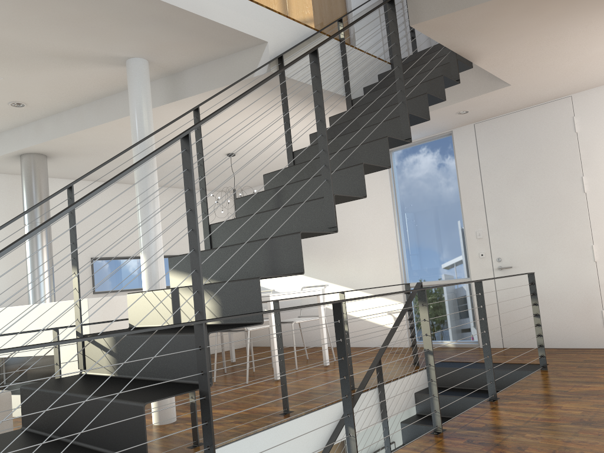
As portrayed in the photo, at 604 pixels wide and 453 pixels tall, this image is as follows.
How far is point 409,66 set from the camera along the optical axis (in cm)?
424

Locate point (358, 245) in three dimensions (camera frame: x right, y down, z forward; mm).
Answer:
(656, 64, 6093)

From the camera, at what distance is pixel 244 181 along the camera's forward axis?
22.5ft

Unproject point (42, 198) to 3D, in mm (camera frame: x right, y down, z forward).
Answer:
(-2328, -374, 4686)

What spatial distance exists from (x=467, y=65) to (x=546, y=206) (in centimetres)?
180

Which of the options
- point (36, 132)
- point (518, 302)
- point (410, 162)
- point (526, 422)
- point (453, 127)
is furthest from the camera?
point (410, 162)

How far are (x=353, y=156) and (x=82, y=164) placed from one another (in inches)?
136

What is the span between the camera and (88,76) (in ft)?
12.2

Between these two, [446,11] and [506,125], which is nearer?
[446,11]

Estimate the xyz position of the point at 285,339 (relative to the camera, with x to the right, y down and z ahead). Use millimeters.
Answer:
(-213, 1306, 6878)

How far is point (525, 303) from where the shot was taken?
15.8 feet

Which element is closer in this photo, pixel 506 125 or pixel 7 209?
pixel 506 125

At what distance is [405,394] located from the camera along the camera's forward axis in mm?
4127

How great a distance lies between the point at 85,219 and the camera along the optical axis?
5.86 meters

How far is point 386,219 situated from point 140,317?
3867 millimetres

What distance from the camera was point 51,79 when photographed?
370 centimetres

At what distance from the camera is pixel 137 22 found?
3.05 m

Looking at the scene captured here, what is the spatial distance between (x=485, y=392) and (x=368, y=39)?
299 cm

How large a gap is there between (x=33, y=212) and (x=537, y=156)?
4.55 m

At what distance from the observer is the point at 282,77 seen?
11.4 ft

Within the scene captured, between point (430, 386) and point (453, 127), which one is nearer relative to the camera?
point (430, 386)

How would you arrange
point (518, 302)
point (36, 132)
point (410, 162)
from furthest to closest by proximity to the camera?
point (410, 162) → point (518, 302) → point (36, 132)

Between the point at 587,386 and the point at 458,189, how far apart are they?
2.59 m
